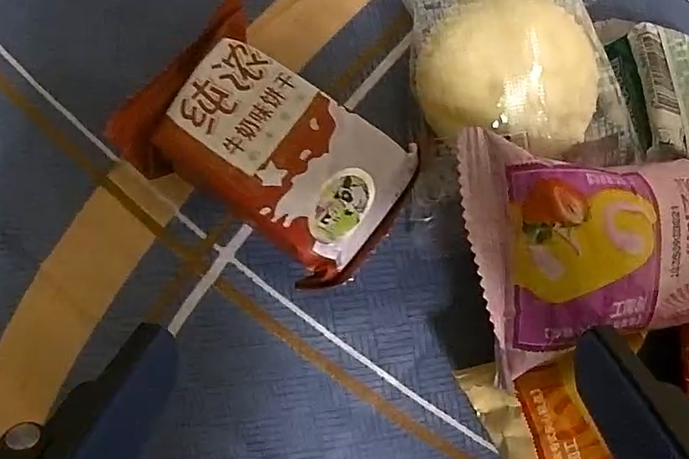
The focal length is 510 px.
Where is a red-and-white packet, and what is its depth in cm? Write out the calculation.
Location: (238, 124)
Endpoints: (169, 65), (374, 243)
Apparent size = √((374 − 169)² + (243 − 65)²) = 271 px
True size ≈ 7.3 cm
Depth = focal length × true size / apparent size = 510 × 7.3 / 271 = 13.7 cm
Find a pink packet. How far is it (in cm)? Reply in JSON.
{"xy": [576, 249], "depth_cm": 11.4}
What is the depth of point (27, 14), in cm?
14.9
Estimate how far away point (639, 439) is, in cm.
7.6
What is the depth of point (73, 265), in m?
0.13
